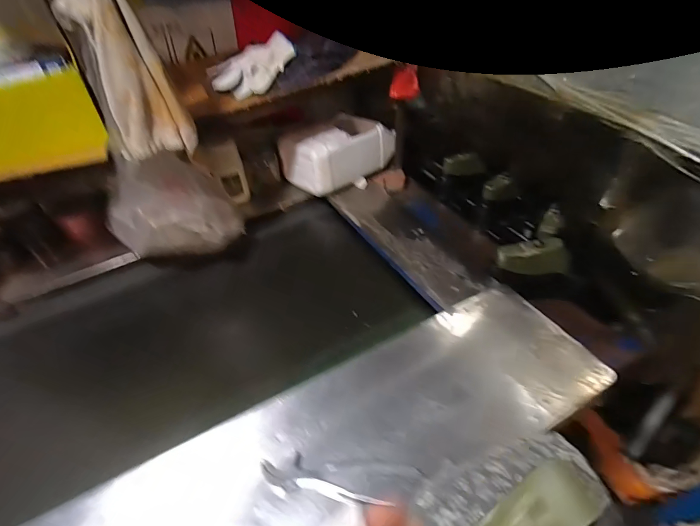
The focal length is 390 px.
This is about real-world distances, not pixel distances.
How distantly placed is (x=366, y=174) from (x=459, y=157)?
0.790 ft

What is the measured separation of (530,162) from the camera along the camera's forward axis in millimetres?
822

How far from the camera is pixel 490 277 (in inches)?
29.06

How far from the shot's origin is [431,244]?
81.6cm

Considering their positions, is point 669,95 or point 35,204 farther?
point 35,204

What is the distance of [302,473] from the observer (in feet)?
1.610

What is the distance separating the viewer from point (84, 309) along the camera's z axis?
2.894 ft

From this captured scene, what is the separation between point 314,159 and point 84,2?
0.487 meters

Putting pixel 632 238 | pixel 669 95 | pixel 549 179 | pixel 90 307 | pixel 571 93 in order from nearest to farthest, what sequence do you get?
pixel 669 95
pixel 571 93
pixel 632 238
pixel 549 179
pixel 90 307

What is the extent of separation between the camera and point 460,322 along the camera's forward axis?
24.86 inches

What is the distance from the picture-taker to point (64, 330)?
0.906m

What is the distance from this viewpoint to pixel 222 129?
88.1 cm

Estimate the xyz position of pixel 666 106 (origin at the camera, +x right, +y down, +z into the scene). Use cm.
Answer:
(39.7, -19.6, 49.0)

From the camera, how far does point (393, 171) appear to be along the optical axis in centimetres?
106.5

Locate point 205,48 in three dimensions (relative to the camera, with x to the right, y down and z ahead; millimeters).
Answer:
(-331, -488, 890)

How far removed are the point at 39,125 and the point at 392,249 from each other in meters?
0.847

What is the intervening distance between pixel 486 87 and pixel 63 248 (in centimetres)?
95.7

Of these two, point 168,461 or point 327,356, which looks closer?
point 168,461

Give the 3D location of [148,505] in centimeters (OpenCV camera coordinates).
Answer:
(-23.8, 28.7, 46.2)

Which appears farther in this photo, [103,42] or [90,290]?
[90,290]

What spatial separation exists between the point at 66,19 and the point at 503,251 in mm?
747

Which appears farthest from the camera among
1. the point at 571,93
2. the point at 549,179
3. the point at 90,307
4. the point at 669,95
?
the point at 90,307

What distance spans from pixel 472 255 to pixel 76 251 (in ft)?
2.866
